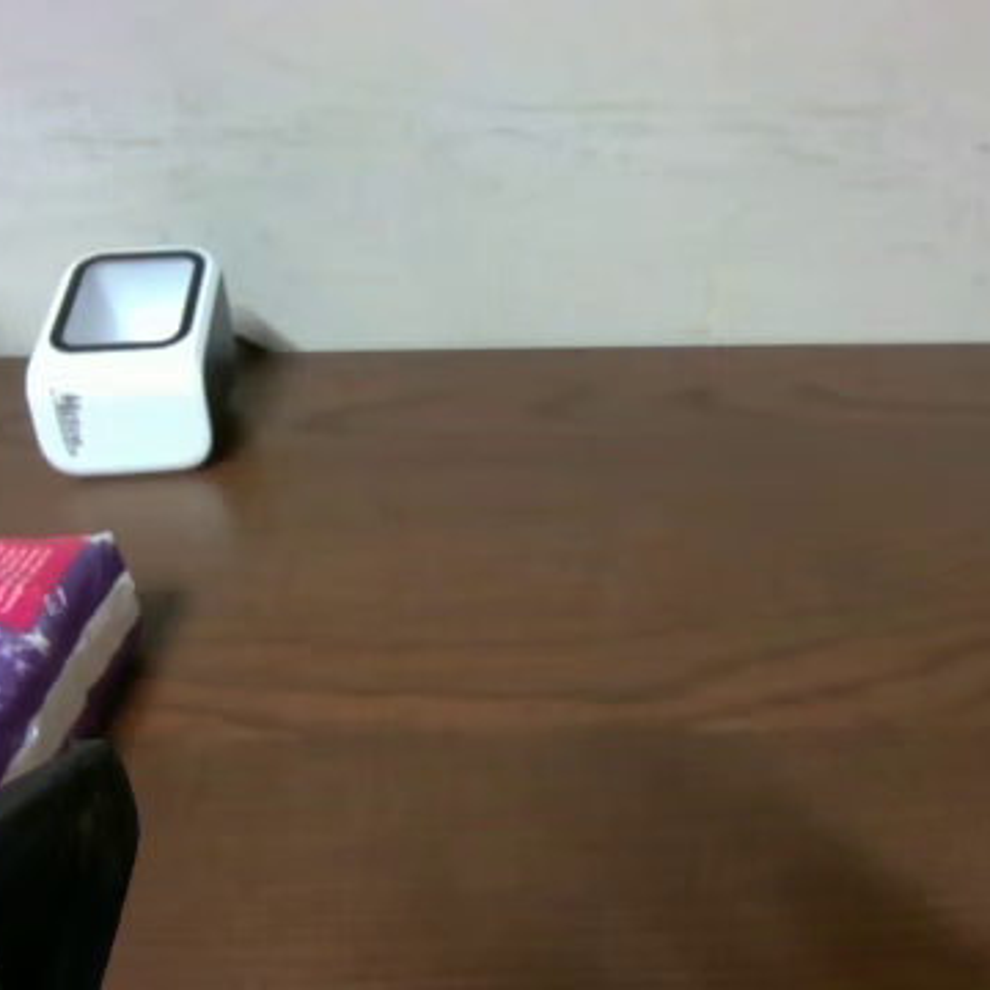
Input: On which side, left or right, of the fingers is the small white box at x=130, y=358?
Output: Left.
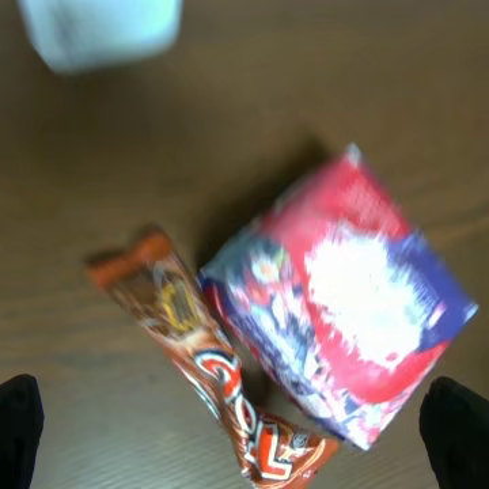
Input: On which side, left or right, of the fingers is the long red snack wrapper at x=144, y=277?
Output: Left.
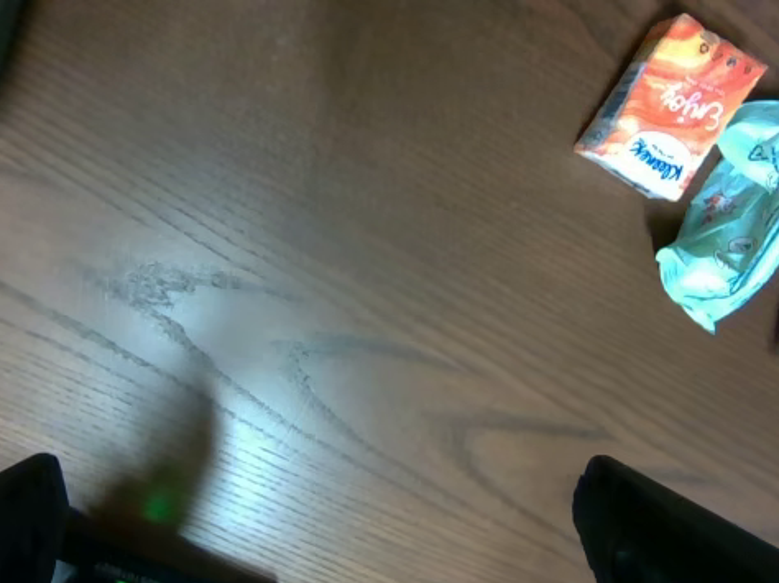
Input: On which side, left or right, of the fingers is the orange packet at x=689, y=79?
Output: Right.
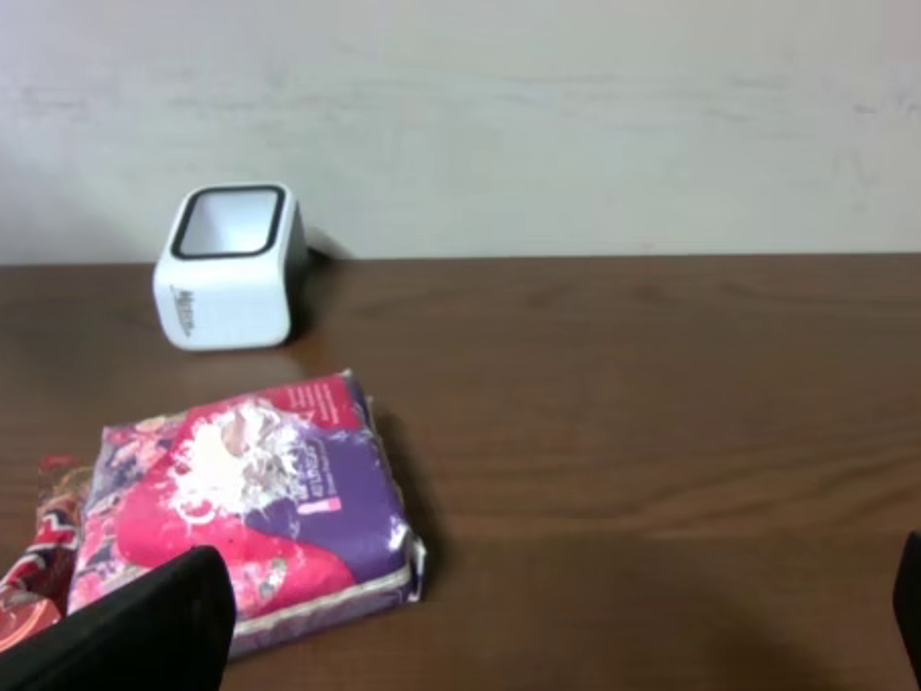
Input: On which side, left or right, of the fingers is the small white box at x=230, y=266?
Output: Left.
